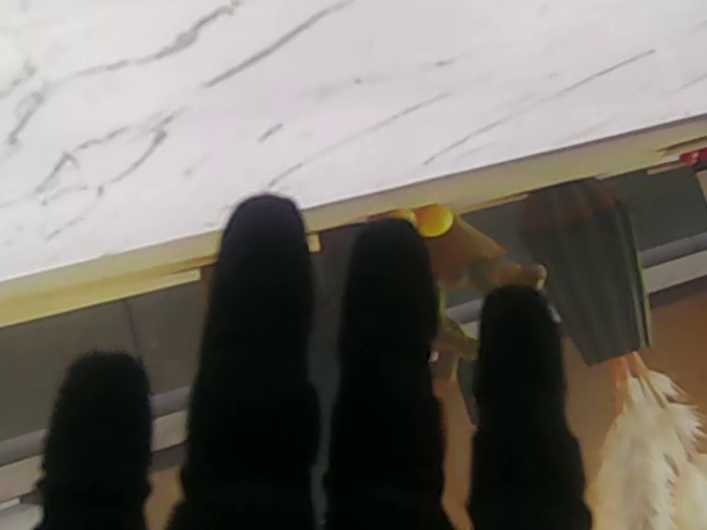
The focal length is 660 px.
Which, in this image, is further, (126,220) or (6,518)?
(6,518)

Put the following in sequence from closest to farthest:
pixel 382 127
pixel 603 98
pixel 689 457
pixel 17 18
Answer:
1. pixel 17 18
2. pixel 382 127
3. pixel 603 98
4. pixel 689 457

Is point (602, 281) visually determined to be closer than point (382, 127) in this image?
No

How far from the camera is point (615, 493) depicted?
2.150 feet

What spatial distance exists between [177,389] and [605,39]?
45.9cm

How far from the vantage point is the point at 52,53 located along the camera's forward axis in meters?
0.172

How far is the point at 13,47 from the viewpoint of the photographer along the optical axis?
16.6cm

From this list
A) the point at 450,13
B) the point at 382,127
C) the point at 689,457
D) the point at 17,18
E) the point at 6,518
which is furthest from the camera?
the point at 689,457

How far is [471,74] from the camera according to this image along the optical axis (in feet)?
0.821

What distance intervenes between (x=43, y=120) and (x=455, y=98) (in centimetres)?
15.2

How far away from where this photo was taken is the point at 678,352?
68.0cm

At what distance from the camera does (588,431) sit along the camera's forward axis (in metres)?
0.665

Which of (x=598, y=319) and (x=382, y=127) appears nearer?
(x=382, y=127)

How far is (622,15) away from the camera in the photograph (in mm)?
234

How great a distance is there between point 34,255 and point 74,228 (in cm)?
3.5

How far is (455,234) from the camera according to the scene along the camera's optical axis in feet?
2.142

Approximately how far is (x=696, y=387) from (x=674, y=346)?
1.93 inches

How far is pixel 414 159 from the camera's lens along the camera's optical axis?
13.03 inches

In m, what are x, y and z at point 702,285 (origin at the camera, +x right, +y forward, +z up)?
(0.385, 0.704, -0.023)

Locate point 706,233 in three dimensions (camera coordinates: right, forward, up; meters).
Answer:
(0.396, 0.719, 0.035)

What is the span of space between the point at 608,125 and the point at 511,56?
144mm

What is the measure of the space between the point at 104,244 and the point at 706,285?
0.632 metres

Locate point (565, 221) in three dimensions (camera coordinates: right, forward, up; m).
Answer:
(0.221, 0.675, 0.045)
